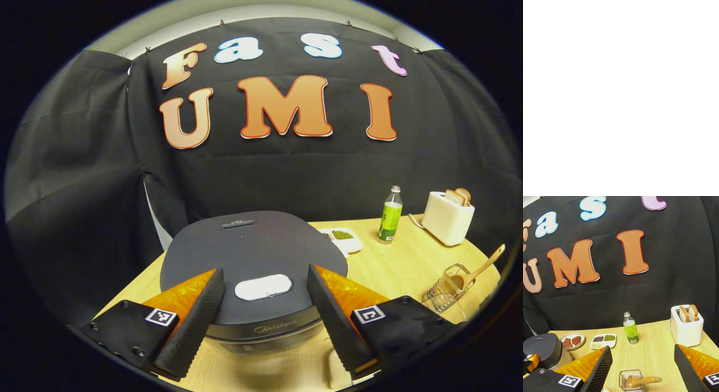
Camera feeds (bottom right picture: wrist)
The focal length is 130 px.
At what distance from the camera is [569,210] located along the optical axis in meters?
0.710

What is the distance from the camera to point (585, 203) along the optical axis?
2.252 ft

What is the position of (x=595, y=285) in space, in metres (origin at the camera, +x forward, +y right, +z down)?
(0.867, -0.173, -0.063)

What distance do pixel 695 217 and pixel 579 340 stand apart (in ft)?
3.991

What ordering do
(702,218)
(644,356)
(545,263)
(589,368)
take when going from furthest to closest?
(545,263) → (702,218) → (644,356) → (589,368)

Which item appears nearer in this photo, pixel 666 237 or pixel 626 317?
pixel 626 317

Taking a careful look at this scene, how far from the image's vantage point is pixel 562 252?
0.806m

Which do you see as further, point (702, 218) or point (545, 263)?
point (545, 263)

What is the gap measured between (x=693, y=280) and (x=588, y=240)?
76.3 centimetres

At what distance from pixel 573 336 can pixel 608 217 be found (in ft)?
3.085

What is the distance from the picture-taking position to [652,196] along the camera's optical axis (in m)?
0.627

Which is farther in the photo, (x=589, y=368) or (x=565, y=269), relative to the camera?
(x=565, y=269)

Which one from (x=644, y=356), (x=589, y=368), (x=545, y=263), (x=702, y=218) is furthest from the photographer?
(x=545, y=263)

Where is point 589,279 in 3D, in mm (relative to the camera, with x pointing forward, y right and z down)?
(851, -208, -111)

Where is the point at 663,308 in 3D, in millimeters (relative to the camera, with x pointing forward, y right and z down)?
(868, 295, 120)

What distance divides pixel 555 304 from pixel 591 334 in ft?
1.284

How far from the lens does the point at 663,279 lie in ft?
2.629

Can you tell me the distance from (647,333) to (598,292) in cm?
44.2

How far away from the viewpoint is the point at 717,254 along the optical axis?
0.663 metres

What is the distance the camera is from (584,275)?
0.846 meters

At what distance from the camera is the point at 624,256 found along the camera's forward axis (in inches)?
30.95

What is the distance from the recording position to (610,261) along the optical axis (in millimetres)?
803

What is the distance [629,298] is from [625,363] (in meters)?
0.484
